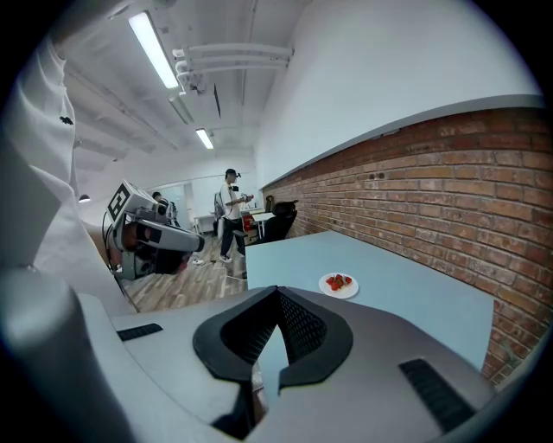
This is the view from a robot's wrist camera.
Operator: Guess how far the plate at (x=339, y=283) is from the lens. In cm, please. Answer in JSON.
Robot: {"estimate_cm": 44.3}
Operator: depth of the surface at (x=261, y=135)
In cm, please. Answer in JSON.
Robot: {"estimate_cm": 297.1}
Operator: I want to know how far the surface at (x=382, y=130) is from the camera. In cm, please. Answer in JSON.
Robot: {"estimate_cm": 46.6}
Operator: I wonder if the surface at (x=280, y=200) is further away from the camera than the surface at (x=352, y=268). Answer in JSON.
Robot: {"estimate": true}
